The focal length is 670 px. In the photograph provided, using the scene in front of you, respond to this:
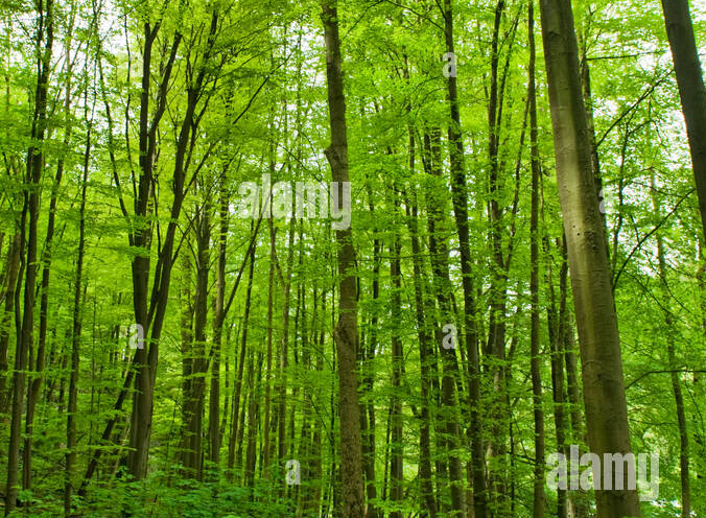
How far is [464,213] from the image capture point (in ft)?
36.1

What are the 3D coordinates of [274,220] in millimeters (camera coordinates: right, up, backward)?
(-2426, 1154, -20022)

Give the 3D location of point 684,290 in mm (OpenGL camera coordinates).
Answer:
(7614, -730, -16277)

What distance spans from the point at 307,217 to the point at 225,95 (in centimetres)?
442

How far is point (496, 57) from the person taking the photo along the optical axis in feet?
42.3

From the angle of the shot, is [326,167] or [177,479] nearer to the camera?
[177,479]

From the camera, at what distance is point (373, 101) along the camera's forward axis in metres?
17.3

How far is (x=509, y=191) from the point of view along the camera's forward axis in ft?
39.6

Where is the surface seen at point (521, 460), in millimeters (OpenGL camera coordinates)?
(2753, -3331, -11439)

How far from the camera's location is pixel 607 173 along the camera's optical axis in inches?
548

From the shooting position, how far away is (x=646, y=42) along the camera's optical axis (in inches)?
550

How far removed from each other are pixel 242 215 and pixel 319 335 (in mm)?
4741

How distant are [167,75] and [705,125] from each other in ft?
33.9

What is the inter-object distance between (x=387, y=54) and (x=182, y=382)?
382 inches

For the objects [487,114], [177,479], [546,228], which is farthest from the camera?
[487,114]

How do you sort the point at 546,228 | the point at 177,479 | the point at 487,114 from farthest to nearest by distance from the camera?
the point at 487,114
the point at 546,228
the point at 177,479

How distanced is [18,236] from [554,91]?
1414 centimetres

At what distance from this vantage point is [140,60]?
676 inches

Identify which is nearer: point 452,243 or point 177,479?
point 177,479

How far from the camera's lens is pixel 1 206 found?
14700 mm

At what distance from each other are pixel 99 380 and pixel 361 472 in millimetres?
5837

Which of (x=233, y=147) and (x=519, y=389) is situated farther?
(x=233, y=147)

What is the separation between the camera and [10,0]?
12.5 meters
